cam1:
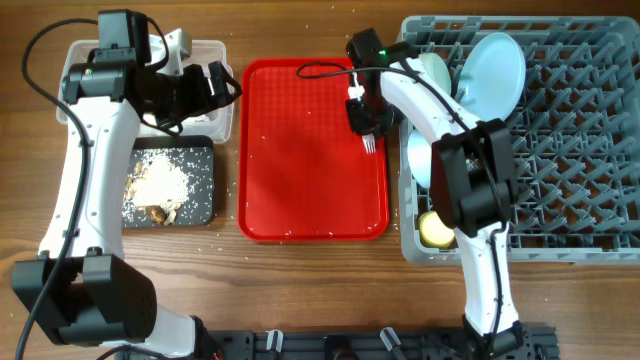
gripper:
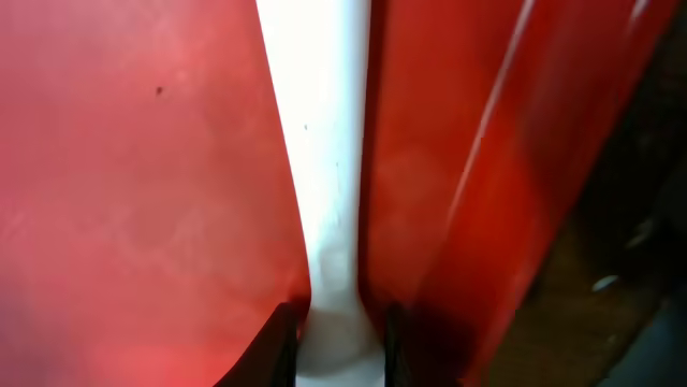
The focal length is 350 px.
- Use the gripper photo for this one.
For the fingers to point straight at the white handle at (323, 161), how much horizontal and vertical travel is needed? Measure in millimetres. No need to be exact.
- 3 millimeters left, then 47 millimeters up
